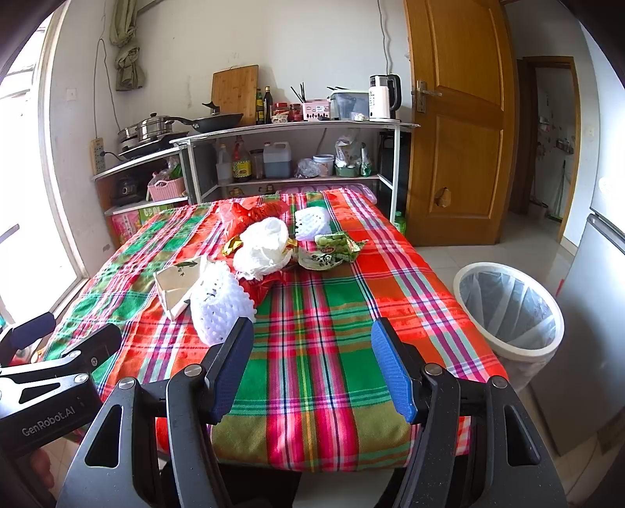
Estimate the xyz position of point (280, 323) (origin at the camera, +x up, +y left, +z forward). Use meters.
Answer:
(-0.065, 0.033, 0.247)

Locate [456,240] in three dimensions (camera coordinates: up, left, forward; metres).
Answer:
(0.143, -0.944, 1.356)

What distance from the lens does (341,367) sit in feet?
0.645

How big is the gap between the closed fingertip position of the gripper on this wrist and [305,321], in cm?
12.1

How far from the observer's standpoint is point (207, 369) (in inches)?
2.94

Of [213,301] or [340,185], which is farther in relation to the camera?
[340,185]

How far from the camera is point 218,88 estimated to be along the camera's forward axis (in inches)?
44.65

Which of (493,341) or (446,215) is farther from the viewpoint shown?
(446,215)

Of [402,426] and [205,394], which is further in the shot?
[402,426]

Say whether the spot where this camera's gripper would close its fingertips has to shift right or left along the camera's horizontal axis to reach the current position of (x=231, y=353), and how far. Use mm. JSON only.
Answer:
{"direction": "left", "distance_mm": 33}

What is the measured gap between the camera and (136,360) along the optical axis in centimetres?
19.1

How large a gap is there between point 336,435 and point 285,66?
1669mm

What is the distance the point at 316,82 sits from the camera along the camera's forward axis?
118.1 cm

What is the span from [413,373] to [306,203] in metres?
0.524

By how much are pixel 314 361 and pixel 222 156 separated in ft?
4.476

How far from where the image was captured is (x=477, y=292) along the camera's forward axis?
1.343 feet

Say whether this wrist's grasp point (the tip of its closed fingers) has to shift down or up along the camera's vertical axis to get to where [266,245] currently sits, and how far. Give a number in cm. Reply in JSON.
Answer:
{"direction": "up", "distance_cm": 5.7}

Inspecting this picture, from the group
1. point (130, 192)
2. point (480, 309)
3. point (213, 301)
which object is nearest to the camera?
point (213, 301)

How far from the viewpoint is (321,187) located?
1.372 meters

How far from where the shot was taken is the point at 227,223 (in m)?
0.446

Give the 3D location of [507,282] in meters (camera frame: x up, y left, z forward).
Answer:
(-0.042, -0.411, 0.379)

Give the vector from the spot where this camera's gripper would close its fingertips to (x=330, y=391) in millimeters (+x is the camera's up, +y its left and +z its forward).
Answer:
(-69, -15, 47)

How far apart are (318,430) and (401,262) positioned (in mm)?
256

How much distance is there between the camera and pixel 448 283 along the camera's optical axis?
1084mm

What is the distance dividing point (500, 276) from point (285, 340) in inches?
17.80

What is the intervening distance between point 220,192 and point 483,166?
1.672m

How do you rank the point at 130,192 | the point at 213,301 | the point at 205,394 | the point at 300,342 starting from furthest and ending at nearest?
the point at 130,192 > the point at 300,342 > the point at 213,301 > the point at 205,394
